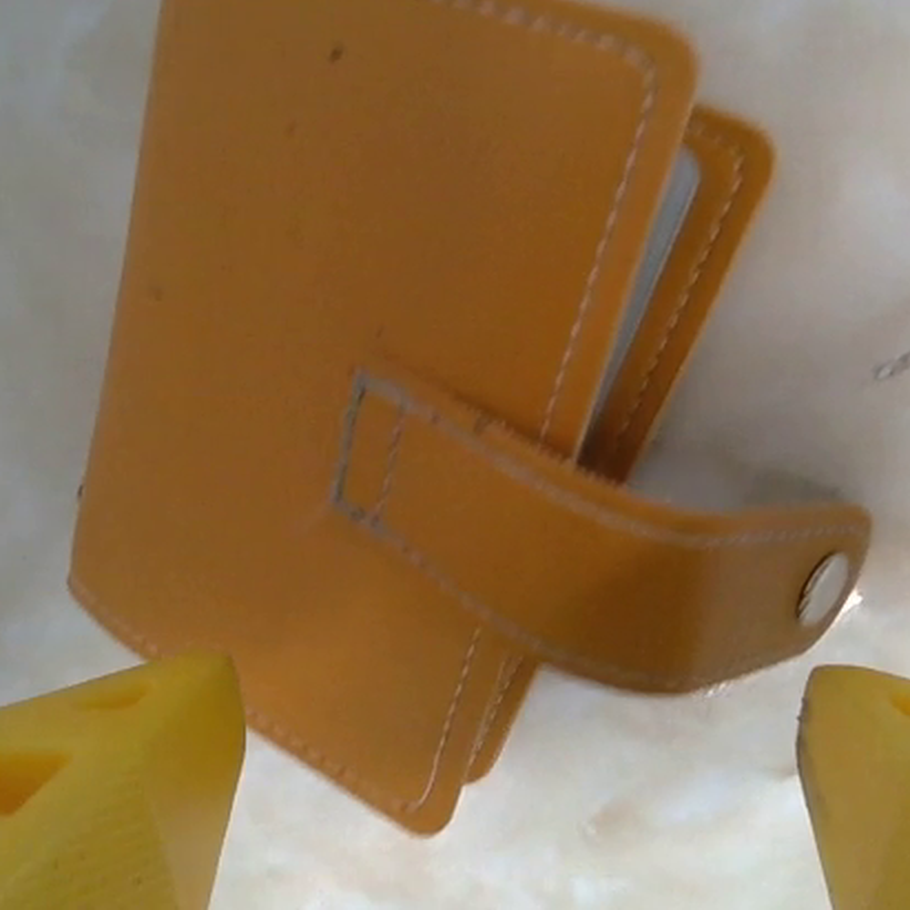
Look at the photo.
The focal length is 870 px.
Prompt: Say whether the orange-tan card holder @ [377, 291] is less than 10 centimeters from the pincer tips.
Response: Yep.

